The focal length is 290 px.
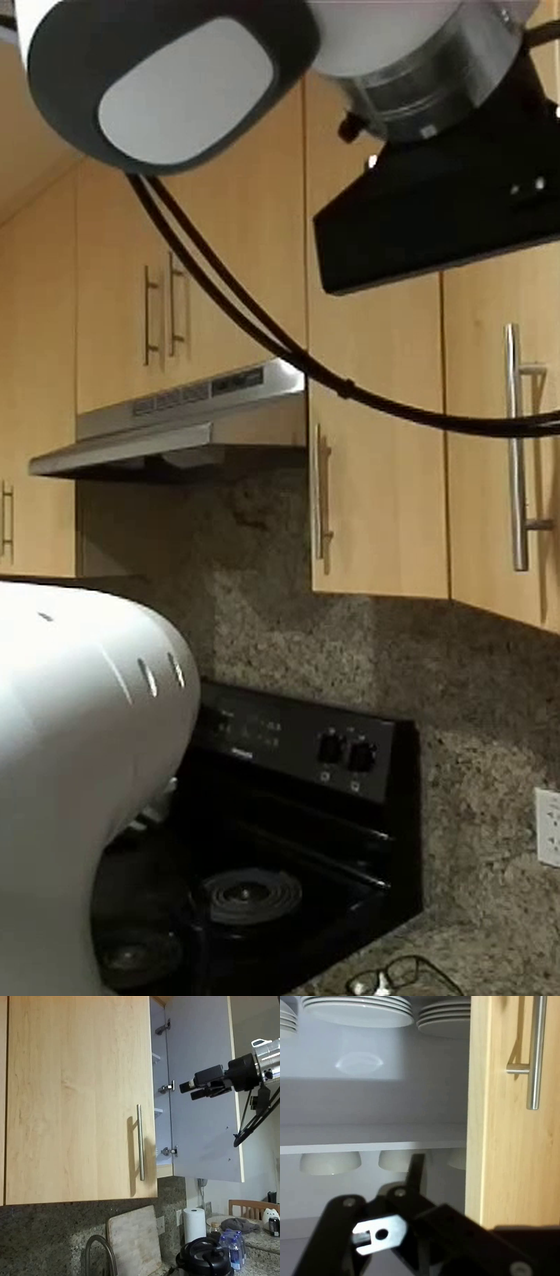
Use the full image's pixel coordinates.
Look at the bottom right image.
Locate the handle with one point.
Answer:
(536, 1054)

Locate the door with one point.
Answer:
(523, 1159)

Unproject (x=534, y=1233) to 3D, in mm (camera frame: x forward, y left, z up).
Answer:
(90, -38, -32)

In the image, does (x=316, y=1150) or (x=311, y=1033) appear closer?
(x=316, y=1150)

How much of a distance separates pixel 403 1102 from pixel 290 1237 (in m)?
0.487

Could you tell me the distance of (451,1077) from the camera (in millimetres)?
764

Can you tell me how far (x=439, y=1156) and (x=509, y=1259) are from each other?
68.7cm

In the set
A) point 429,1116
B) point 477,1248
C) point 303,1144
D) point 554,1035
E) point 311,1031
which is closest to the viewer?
point 477,1248

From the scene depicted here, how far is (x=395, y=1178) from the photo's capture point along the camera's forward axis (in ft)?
2.714

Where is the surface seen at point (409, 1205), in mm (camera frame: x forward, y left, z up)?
(108, 4, -26)

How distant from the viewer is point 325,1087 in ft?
2.387

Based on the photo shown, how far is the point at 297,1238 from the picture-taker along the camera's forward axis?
32.68 inches

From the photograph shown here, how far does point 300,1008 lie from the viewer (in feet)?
2.186

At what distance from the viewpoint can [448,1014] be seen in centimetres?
53.2

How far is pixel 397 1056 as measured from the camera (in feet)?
2.413

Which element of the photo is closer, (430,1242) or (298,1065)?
(430,1242)

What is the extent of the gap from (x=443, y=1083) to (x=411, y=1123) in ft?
0.458

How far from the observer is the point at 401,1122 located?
0.771 metres

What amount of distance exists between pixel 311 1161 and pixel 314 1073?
0.225m
